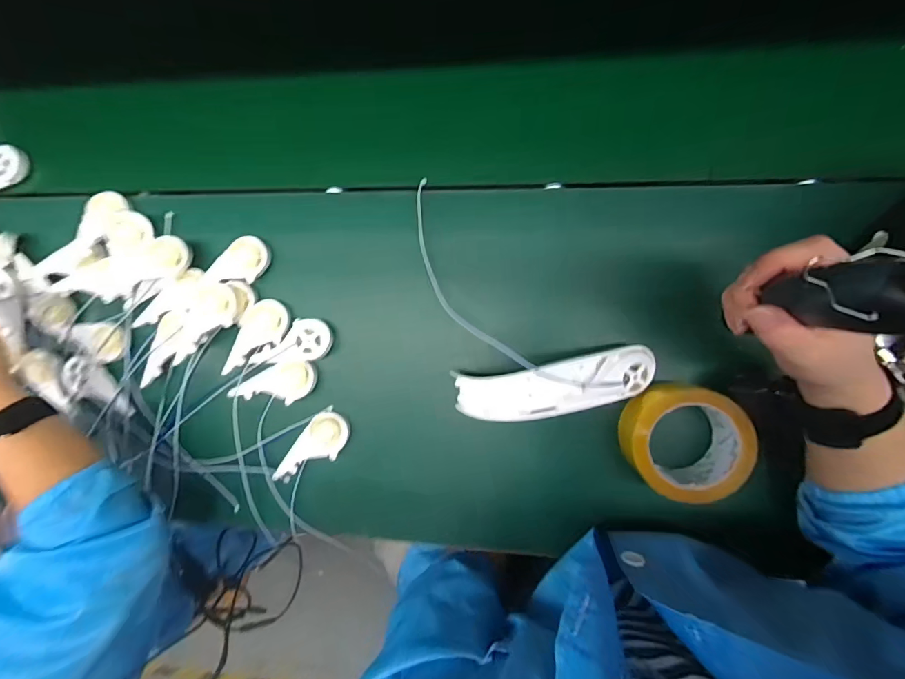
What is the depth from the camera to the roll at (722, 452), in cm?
38.5
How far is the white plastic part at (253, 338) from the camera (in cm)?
45.4
